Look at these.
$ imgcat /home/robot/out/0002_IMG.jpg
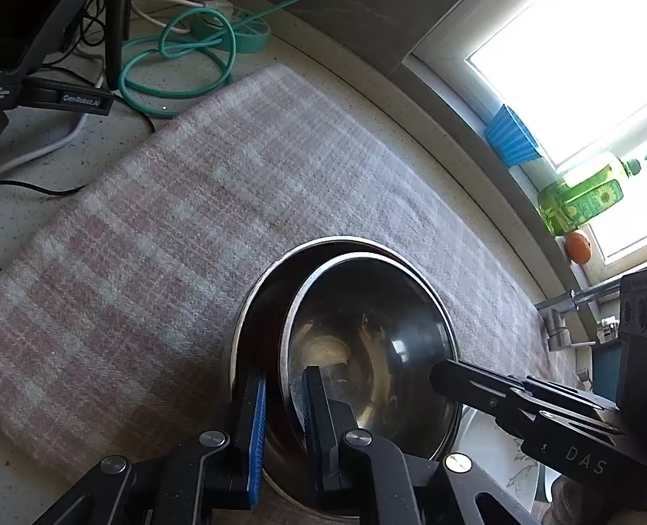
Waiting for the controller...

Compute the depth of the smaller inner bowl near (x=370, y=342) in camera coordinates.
18.7 cm
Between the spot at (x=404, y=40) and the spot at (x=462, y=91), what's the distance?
16.8 cm
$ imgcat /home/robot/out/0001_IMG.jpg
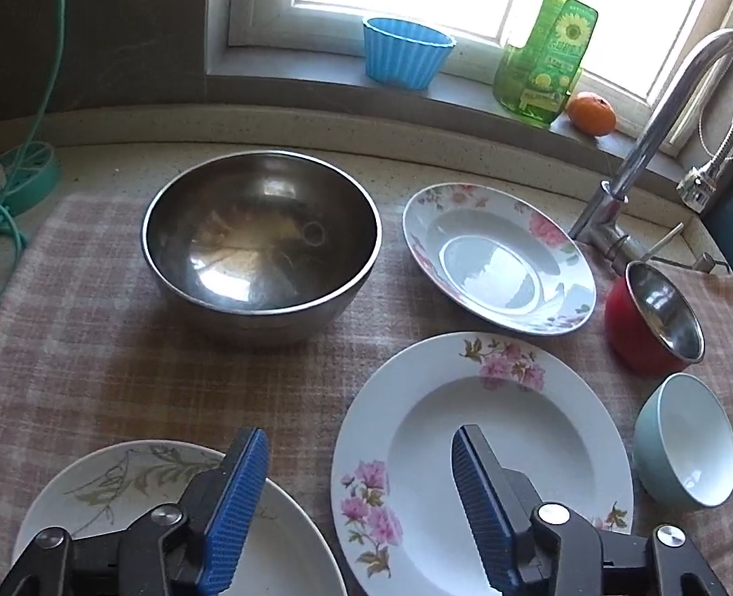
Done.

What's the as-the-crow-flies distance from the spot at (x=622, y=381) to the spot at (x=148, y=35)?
55.4 cm
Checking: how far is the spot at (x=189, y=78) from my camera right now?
37.9 cm
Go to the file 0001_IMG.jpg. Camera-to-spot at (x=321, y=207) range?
26.9 cm
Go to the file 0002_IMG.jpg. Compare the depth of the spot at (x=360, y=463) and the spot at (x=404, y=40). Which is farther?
the spot at (x=404, y=40)
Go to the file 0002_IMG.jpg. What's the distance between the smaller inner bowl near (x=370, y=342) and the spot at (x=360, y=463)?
12.0 cm
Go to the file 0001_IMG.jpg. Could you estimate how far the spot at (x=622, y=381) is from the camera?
29.6 cm
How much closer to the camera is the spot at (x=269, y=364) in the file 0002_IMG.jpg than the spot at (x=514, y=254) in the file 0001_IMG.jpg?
23.5 cm
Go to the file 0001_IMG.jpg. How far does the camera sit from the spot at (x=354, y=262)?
24.8 cm
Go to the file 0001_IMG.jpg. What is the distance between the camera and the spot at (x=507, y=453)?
24.0 cm
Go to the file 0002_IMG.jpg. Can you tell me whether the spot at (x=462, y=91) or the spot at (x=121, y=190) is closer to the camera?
the spot at (x=121, y=190)
